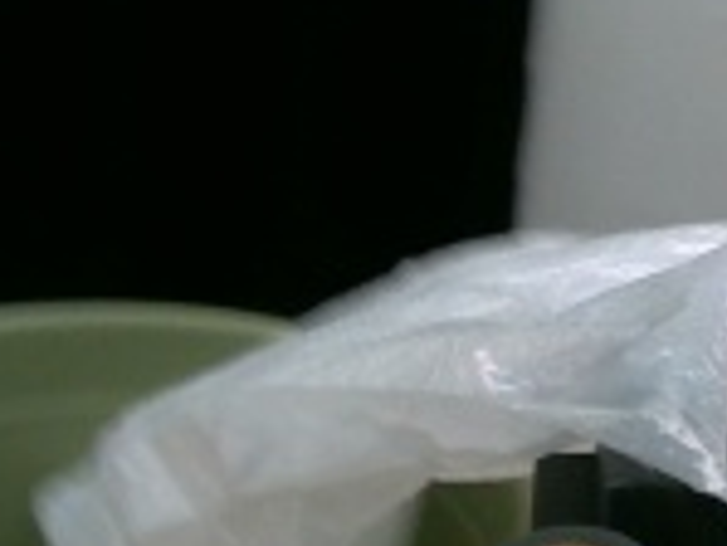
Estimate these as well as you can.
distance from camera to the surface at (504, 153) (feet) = 7
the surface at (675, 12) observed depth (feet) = 6
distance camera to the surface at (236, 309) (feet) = 6
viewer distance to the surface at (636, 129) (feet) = 6
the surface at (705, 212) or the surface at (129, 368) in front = surface at (129, 368)
